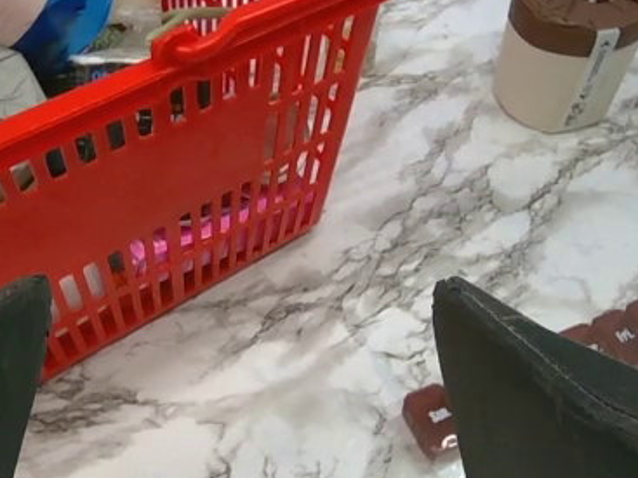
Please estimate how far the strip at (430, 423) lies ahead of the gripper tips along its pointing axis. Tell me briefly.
Around 8.1cm forward.
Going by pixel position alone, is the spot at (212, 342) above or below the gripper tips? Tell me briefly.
In the picture, the spot at (212, 342) is below the gripper tips.
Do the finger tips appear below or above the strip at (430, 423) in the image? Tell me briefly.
In the image, the finger tips are above the strip at (430, 423).
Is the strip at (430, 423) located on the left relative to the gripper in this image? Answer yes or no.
No.
